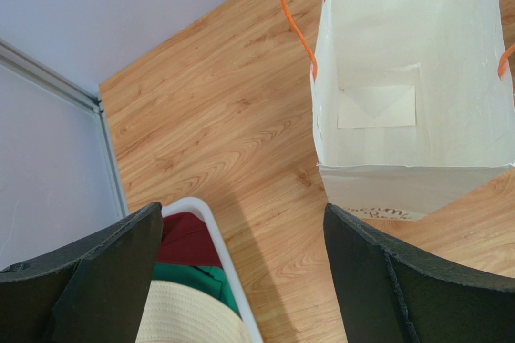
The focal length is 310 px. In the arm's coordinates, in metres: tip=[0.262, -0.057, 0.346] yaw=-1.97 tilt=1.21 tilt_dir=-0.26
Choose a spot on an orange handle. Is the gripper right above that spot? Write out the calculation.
Orange handle: pixel (314, 62)
Spot straight below the gripper: (325, 254)
Gap right in the picture ≈ 0.033 m (measured in the arm's xy plane; from this camera angle, the point appears left of the landing spot)
Gap up in the picture ≈ 0.120 m
Picture right, in the arm's axes = (cos(yaw), sin(yaw)) = (cos(-1.97), sin(-1.97)) = (-0.389, -0.921)
Picture up, in the arm's axes = (-sin(yaw), cos(yaw)) = (0.921, -0.389)
Move = gap right · picture right + gap up · picture up = 0.033 · (-0.389, -0.921) + 0.120 · (0.921, -0.389) = (0.098, -0.077) m
Goal = tip + move = (0.262, -0.057) + (0.098, -0.077) = (0.360, -0.134) m
Distance to move = √(0.098² + (-0.077)²) = 0.125 m
Lined up (within 0.02 m)? 0.125 ≥ 0.02, so no
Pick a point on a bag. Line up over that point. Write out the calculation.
Bag: pixel (416, 126)
Spot straight below the gripper: (325, 254)
Gap right in the picture ≈ 0.143 m
Gap up in the picture ≈ 0.179 m
Picture right, in the arm's axes = (cos(yaw), sin(yaw)) = (cos(-1.97), sin(-1.97)) = (-0.389, -0.921)
Picture up, in the arm's axes = (-sin(yaw), cos(yaw)) = (0.921, -0.389)
Move = gap right · picture right + gap up · picture up = 0.143 · (-0.389, -0.921) + 0.179 · (0.921, -0.389) = (0.109, -0.201) m
Goal = tip + move = (0.262, -0.057) + (0.109, -0.201) = (0.371, -0.258) m
Distance to move = √(0.109² + (-0.201)²) = 0.229 m
Lined up before the move (within 0.02 m)? 0.229 ≥ 0.02, so no
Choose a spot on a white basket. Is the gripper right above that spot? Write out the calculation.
White basket: pixel (191, 205)
Spot straight below the gripper: (325, 254)
Gap right in the picture ≈ -0.162 m
Gap up in the picture ≈ 0.062 m
Picture right, in the arm's axes = (cos(yaw), sin(yaw)) = (cos(-1.97), sin(-1.97)) = (-0.389, -0.921)
Picture up, in the arm's axes = (-sin(yaw), cos(yaw)) = (0.921, -0.389)
Move = gap right · picture right + gap up · picture up = -0.162 · (-0.389, -0.921) + 0.062 · (0.921, -0.389) = (0.120, 0.125) m
Goal = tip + move = (0.262, -0.057) + (0.120, 0.125) = (0.382, 0.068) m
Distance to move = √(0.120² + 0.125²) = 0.173 m
Lined up (within 0.02 m)? 0.173 ≥ 0.02, so no
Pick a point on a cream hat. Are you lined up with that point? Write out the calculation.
Cream hat: pixel (187, 317)
Spot straight below the gripper: (325, 254)
Gap right in the picture ≈ -0.137 m
Gap up in the picture ≈ -0.074 m
Picture right, in the arm's axes = (cos(yaw), sin(yaw)) = (cos(-1.97), sin(-1.97)) = (-0.389, -0.921)
Picture up, in the arm's axes = (-sin(yaw), cos(yaw)) = (0.921, -0.389)
Move = gap right · picture right + gap up · picture up = -0.137 · (-0.389, -0.921) + (-0.074) · (0.921, -0.389) = (-0.015, 0.155) m
Goal = tip + move = (0.262, -0.057) + (-0.015, 0.155) = (0.247, 0.098) m
Distance to move = √((-0.015)² + 0.155²) = 0.156 m
Lined up (within 0.02 m)? 0.156 ≥ 0.02, so no
